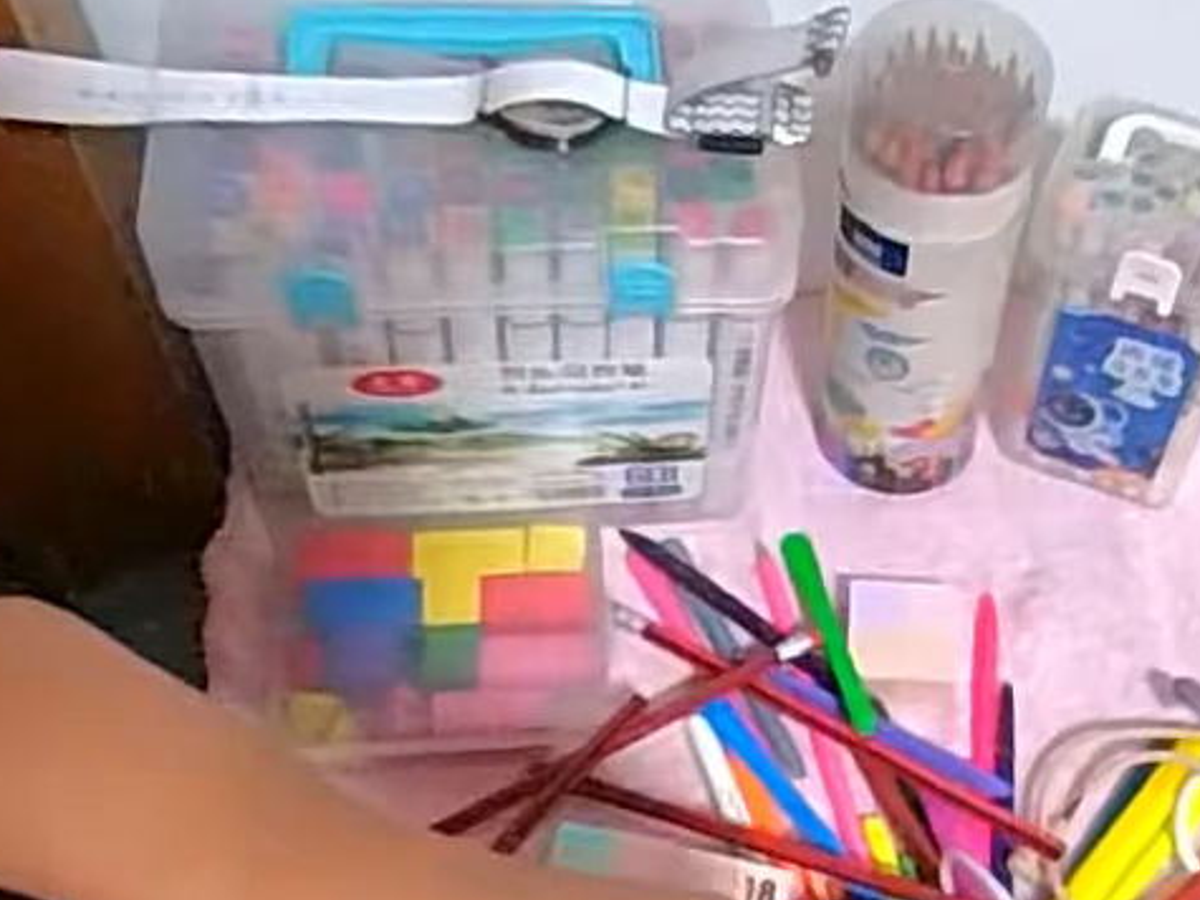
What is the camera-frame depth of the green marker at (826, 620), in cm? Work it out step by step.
Opposite edges: (787, 532), (871, 733)
Physical size parallel to the image plane ≈ 8.0 cm
Size in pixels = √((871 − 787)² + (733 − 532)²) = 218 px
Focal length ≈ 1590 px
Distance from the camera = focal length × physical size ÷ size in pixels = 1590 × 8.0 ÷ 218 = 58.3 cm
